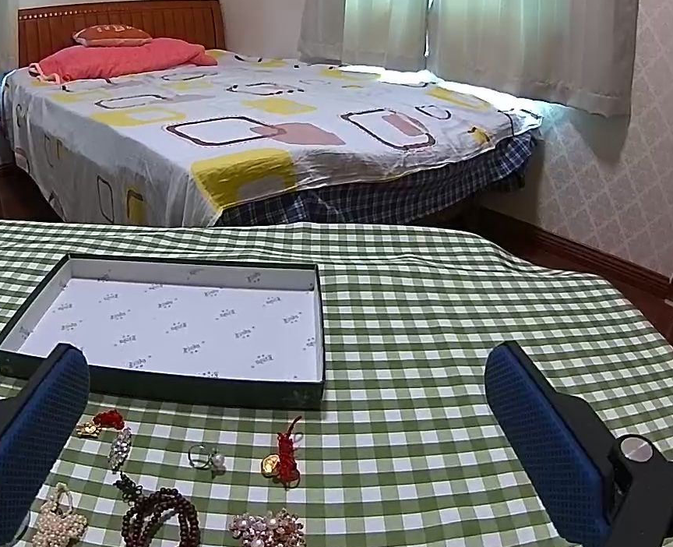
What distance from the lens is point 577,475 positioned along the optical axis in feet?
0.245

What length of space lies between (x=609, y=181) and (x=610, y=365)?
140.8cm

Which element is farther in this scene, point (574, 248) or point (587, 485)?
point (574, 248)

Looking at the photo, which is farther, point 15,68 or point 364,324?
point 15,68

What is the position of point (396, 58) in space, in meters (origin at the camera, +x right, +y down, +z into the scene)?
(0.280, -0.928, 1.946)

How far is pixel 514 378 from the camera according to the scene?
103mm

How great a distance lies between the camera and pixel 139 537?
11.23 inches

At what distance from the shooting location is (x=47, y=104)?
141.1 cm

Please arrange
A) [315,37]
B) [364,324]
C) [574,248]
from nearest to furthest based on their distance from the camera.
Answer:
[364,324], [574,248], [315,37]

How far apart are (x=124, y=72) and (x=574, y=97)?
198.1 cm

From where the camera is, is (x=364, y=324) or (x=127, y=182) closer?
(x=364, y=324)

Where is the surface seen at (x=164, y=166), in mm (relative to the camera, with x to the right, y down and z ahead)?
(-316, -195, 832)

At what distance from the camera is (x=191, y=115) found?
1146 mm

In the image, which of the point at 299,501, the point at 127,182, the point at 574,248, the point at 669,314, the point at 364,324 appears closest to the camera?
the point at 299,501

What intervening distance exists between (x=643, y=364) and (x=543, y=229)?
4.872ft

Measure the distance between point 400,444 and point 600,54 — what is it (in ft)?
5.200

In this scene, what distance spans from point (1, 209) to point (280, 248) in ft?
6.194

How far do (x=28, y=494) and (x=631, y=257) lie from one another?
2.003 metres

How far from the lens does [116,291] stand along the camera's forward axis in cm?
55.5

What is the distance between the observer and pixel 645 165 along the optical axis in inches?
58.73

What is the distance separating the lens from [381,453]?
0.389 m

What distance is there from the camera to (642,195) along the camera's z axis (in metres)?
1.538

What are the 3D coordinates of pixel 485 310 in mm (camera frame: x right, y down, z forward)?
(189, 50, 590)
